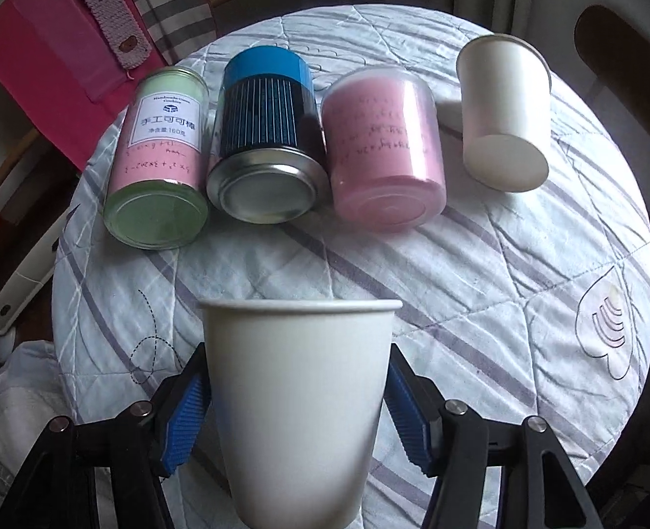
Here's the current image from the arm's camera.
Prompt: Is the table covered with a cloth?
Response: Yes, a quilted one.

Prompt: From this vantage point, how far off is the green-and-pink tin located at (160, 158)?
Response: 5.4 inches

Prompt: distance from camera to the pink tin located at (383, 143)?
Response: 5.0 inches

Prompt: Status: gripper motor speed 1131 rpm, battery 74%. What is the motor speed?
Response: 1131 rpm

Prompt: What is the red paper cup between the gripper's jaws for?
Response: The paper cup between the jaws is white, not red, and its purpose isn't shown.

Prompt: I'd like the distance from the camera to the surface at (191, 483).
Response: 4.8 inches

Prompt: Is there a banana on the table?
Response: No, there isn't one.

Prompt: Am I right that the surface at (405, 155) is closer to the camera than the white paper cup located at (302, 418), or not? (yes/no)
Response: No

